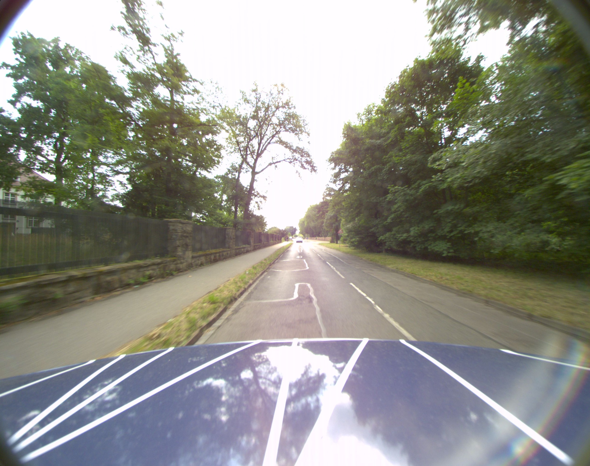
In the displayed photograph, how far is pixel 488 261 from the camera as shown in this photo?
43.7 feet

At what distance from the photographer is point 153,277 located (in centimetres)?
657

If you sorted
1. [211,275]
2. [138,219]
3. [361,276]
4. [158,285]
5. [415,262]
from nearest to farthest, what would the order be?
[158,285] → [211,275] → [361,276] → [138,219] → [415,262]

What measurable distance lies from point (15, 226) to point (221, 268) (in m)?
7.19

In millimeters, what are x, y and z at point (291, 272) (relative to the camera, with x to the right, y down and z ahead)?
(-220, 1679, 9302)

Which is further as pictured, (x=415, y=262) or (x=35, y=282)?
(x=415, y=262)

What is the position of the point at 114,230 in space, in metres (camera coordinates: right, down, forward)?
(-4.81, -0.14, 5.49)

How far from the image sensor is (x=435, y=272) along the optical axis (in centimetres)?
967

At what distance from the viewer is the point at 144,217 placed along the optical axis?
12.3 m

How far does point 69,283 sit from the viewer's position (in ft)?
13.6

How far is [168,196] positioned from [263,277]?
8.37 metres

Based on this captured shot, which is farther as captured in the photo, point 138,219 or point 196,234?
point 138,219

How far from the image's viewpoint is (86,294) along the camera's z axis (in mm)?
4484

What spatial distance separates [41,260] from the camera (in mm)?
3916

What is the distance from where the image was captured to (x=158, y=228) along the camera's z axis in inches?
282

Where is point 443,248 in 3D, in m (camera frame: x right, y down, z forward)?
(7.84, 0.68, 10.99)

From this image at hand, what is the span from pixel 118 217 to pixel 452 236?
19.1 metres

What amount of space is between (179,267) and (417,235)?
38.4 ft

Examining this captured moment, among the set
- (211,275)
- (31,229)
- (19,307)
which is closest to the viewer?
(19,307)

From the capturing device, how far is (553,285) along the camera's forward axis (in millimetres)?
7308

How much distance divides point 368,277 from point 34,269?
974 centimetres

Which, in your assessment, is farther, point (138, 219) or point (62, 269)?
point (138, 219)

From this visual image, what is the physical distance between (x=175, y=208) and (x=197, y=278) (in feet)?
18.4
